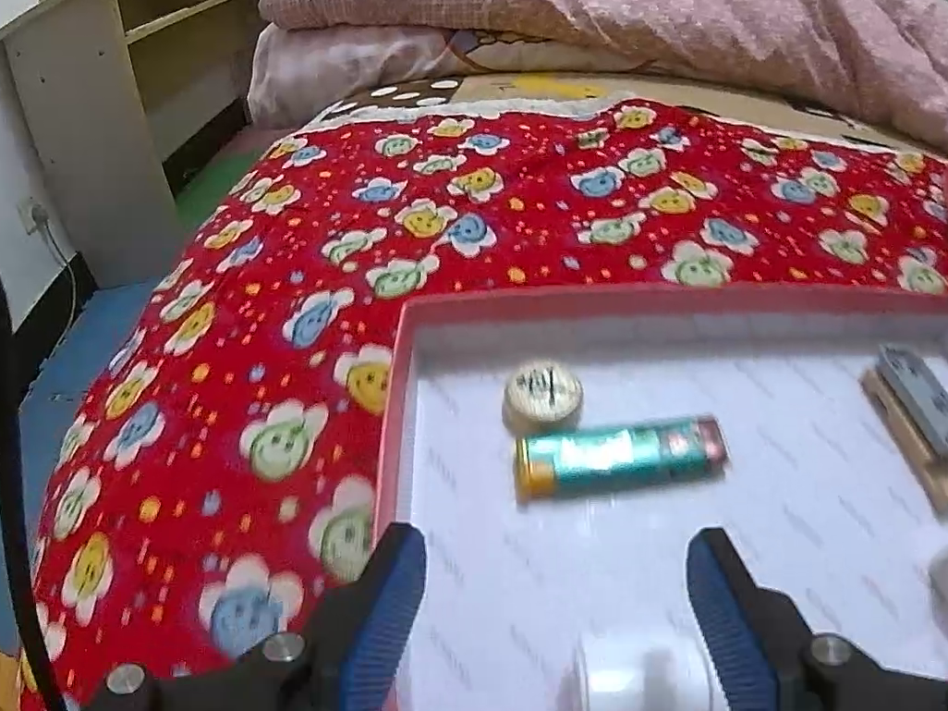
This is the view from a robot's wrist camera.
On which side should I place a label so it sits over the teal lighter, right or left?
Right.

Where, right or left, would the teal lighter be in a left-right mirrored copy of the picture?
Left.

